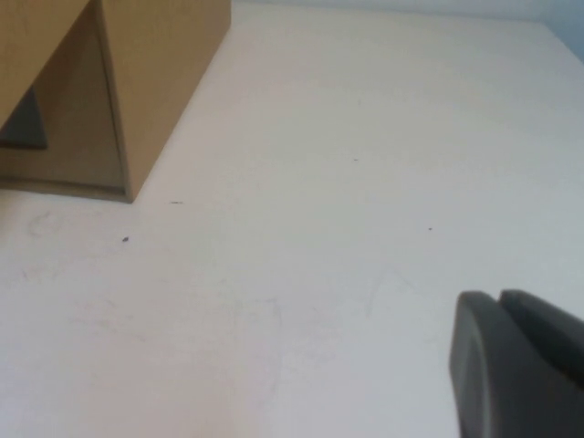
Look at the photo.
<question>I want to know how far pixel <157, 19> is from the camera.</question>
<answer>0.38 m</answer>
<question>Can you measure pixel <121, 264> to pixel <344, 207>?</question>
<answer>0.15 m</answer>
<question>Does the camera see pixel <356, 353> at a greater distance than pixel <567, 279>? Return a boolean.</question>
<answer>false</answer>
<question>Looking at this photo, what's the depth of pixel <133, 238>?</question>
<answer>0.34 m</answer>
<question>Straight-line distance, pixel <356, 353> to pixel <567, 279>?</question>
<answer>0.15 m</answer>
<question>Guess how far pixel <304, 316> is from the lens.</question>
<answer>0.30 m</answer>
<question>Quick one: pixel <121, 264> nearer the lens than pixel <344, 207>? Return a boolean.</question>
<answer>true</answer>
